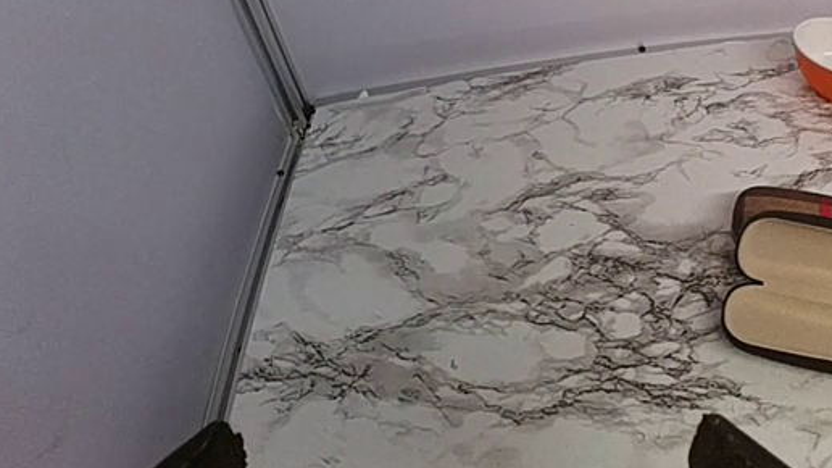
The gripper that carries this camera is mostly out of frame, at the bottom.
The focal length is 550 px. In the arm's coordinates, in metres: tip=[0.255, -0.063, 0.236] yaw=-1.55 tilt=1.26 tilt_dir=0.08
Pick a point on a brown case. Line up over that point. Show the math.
Brown case: pixel (831, 294)
Where the gripper would land: below the image
Gap right in the image ≈ 0.217 m
Gap up in the image ≈ 0.137 m
Image right, in the arm's axes = (cos(yaw), sin(yaw)) = (cos(-1.55), sin(-1.55)) = (0.021, -1.000)
Image up, in the arm's axes = (-sin(yaw), cos(yaw)) = (1.000, 0.021)
Move = gap right × image right + gap up × image up = 0.217 × (0.021, -1.000) + 0.137 × (1.000, 0.021) = (0.142, -0.214) m
New position = tip + move = (0.255, -0.063) + (0.142, -0.214) = (0.397, -0.277) m
Distance to move = √(0.142² + (-0.214)²) = 0.257 m
Lined up to begin with (within 0.02 m)? 0.257 ≥ 0.02, so no
